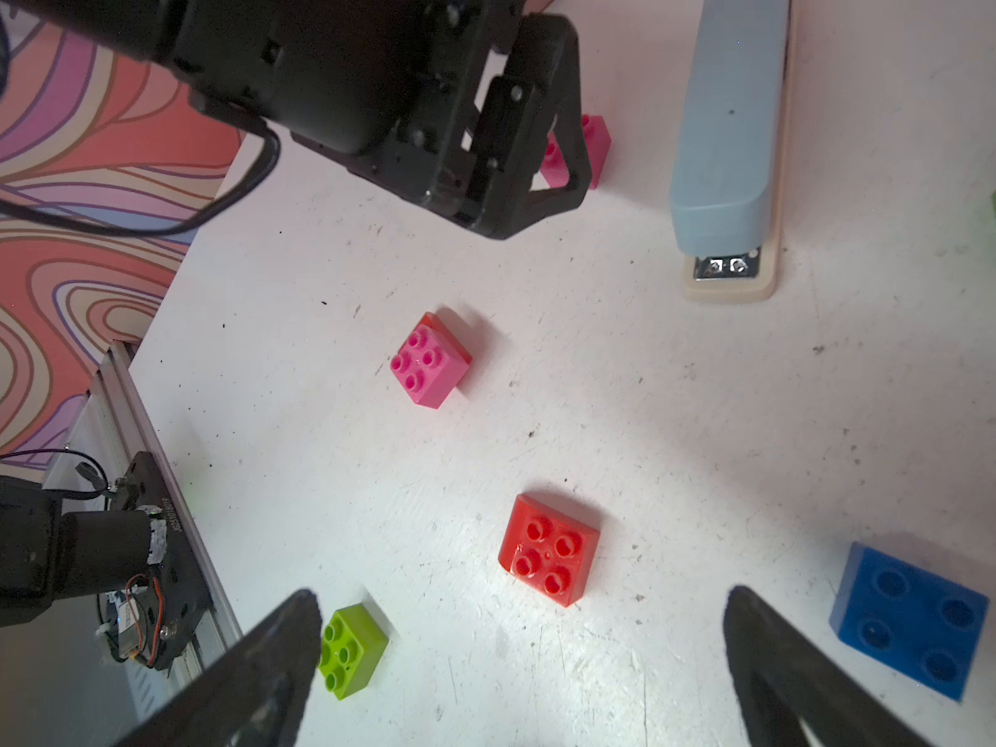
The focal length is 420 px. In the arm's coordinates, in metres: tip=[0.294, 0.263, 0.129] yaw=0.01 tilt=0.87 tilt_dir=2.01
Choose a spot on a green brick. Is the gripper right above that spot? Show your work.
Green brick: pixel (352, 642)
Spot straight below the gripper: (640, 562)
Gap right in the picture: about -0.165 m
Gap up in the picture: about -0.046 m
Picture right, in the arm's axes = (cos(yaw), sin(yaw)) = (cos(0.01), sin(0.01)) = (1.000, 0.010)
Picture up, in the arm's axes = (-sin(yaw), cos(yaw)) = (-0.010, 1.000)
Move = gap right * picture right + gap up * picture up = -0.165 * (1.000, 0.010) + (-0.046) * (-0.010, 1.000) = (-0.165, -0.048) m
New position = tip + move = (0.294, 0.263) + (-0.165, -0.048) = (0.129, 0.215) m
Distance to move = sqrt((-0.165)^2 + (-0.048)^2) = 0.172 m
Lined up (within 0.02 m)? 0.172 >= 0.02, so no
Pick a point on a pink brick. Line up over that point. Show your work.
Pink brick: pixel (430, 364)
Spot straight below the gripper: (640, 562)
Gap right in the picture: about -0.106 m
Gap up in the picture: about 0.097 m
Picture right, in the arm's axes = (cos(yaw), sin(yaw)) = (cos(0.01), sin(0.01)) = (1.000, 0.010)
Picture up, in the arm's axes = (-sin(yaw), cos(yaw)) = (-0.010, 1.000)
Move = gap right * picture right + gap up * picture up = -0.106 * (1.000, 0.010) + 0.097 * (-0.010, 1.000) = (-0.107, 0.096) m
New position = tip + move = (0.294, 0.263) + (-0.107, 0.096) = (0.187, 0.359) m
Distance to move = sqrt((-0.107)^2 + 0.096^2) = 0.144 m
Lined up to begin with (within 0.02 m)? 0.144 >= 0.02, so no
